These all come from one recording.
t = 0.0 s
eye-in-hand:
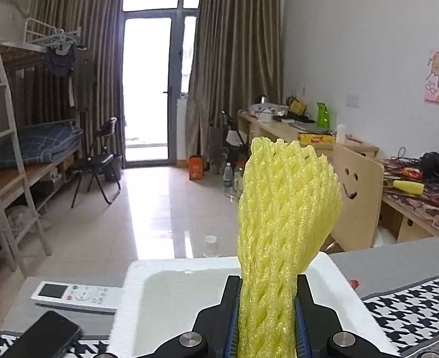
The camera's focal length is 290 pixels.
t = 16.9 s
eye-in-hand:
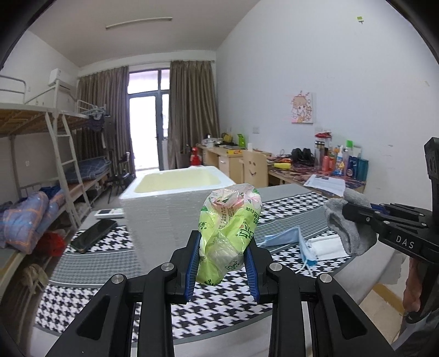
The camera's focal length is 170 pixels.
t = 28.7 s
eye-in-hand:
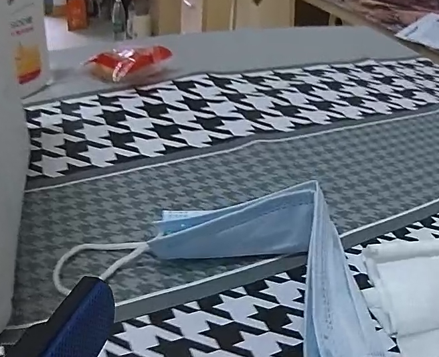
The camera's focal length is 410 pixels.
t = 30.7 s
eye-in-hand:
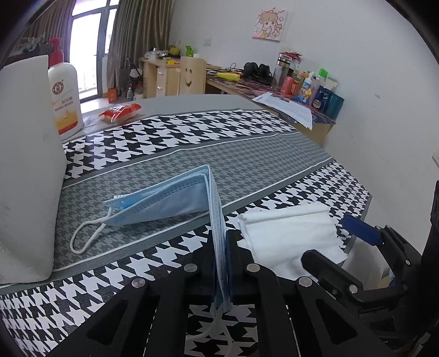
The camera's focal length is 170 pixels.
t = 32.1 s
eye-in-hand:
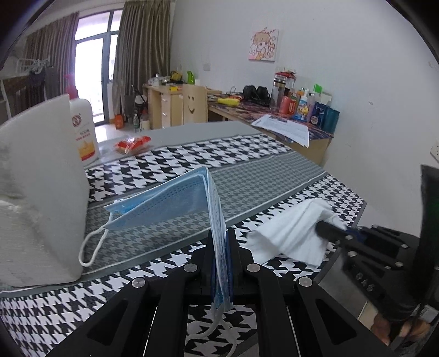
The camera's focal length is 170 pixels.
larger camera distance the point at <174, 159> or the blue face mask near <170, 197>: point at <174, 159>
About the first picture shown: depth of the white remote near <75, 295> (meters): 0.38
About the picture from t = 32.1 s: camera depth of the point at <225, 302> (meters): 0.08
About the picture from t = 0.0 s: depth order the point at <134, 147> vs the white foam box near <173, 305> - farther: point at <134, 147>
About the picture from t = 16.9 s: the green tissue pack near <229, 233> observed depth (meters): 0.10
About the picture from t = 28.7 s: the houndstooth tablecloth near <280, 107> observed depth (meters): 0.35
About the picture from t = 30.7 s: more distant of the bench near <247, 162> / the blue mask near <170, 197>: bench
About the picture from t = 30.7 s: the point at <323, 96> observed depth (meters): 0.69
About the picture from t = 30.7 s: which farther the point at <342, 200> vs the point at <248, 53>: point at <248, 53>
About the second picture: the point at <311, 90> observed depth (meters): 1.15
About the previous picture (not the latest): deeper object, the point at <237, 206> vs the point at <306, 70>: point at <306, 70>
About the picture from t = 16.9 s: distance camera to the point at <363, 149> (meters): 0.83
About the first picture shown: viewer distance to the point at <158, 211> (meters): 2.45
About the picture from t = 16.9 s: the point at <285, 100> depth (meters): 1.51
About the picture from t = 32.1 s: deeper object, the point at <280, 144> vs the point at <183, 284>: point at <280, 144>
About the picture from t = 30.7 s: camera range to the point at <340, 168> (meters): 0.30
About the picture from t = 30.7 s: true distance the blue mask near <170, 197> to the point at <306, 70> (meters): 1.12
